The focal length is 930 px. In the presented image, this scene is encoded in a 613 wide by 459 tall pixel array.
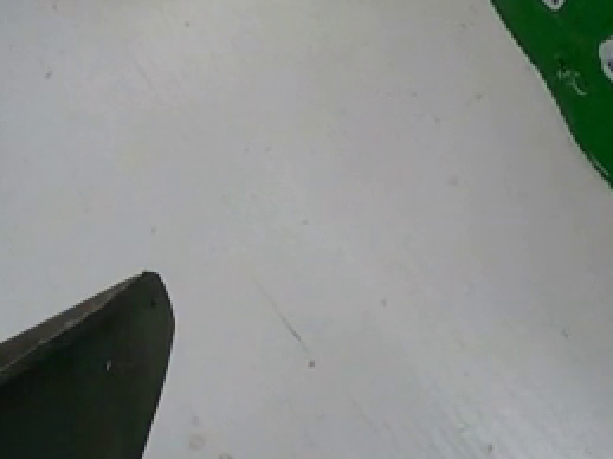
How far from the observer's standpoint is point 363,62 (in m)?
0.351

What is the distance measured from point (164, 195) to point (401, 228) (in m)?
0.105

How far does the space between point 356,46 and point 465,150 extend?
0.063 m

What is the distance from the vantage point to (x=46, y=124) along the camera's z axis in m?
0.421

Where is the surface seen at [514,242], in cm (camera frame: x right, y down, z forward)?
(7.1, 0.4, 31.0)

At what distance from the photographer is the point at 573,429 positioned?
289mm

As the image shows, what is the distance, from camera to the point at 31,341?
0.394 feet

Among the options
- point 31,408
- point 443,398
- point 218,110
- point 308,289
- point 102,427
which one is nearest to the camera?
point 31,408

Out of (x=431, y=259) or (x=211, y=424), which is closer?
(x=431, y=259)

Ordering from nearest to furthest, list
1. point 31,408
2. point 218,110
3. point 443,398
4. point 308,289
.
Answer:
point 31,408, point 443,398, point 308,289, point 218,110

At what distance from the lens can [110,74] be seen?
40.9 centimetres

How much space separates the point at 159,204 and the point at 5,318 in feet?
0.280

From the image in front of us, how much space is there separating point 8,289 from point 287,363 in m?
0.139

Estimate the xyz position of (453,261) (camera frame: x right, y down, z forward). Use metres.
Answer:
(0.051, 0.011, 0.319)

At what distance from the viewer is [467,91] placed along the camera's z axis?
0.328m

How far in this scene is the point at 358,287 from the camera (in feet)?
1.098

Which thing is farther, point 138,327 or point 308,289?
point 308,289

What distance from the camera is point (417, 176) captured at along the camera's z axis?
332 millimetres

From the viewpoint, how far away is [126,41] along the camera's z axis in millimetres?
408

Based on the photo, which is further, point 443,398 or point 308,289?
point 308,289

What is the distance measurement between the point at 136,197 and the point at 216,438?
10.4cm

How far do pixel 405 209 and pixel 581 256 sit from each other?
66mm

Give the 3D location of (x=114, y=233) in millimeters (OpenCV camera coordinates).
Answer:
(-76, 1, 392)
